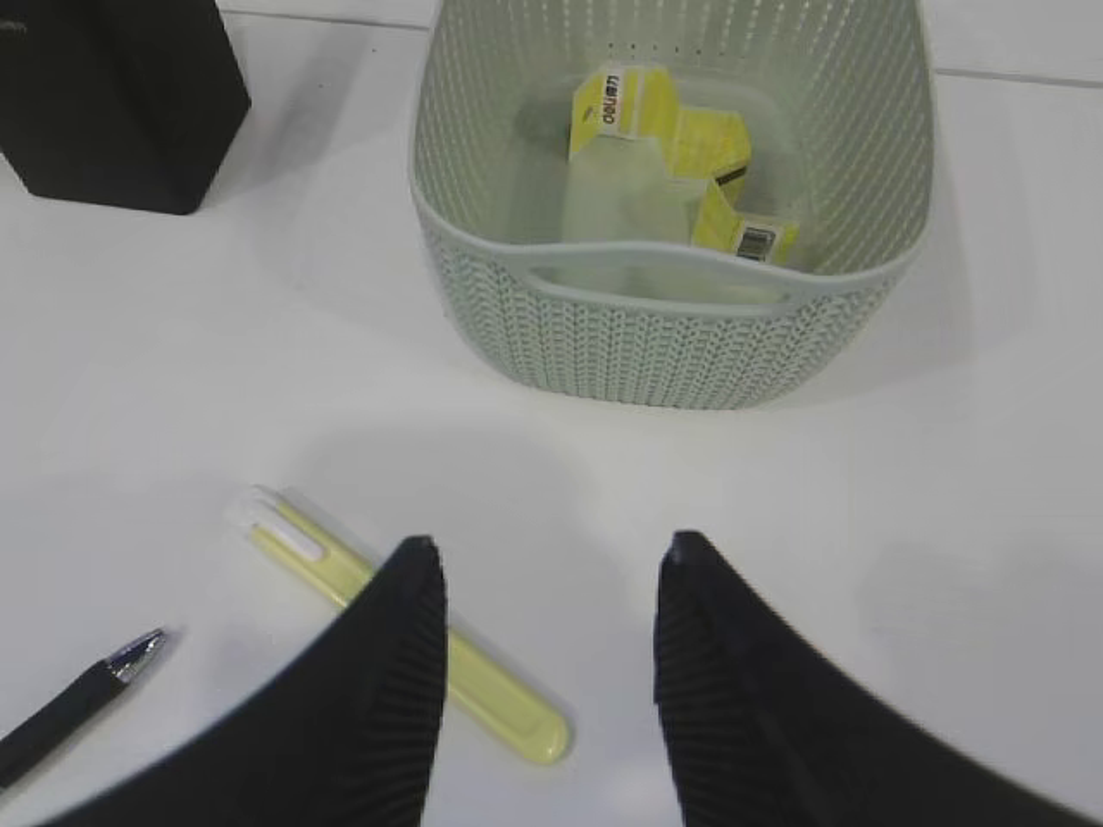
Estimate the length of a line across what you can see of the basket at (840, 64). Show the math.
True size ≈ 14.3 cm
Edges: (416, 205), (928, 205)
Apparent size = 928 - 416 = 512 px
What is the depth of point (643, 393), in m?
0.29
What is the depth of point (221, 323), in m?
0.33
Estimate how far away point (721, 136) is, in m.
0.34
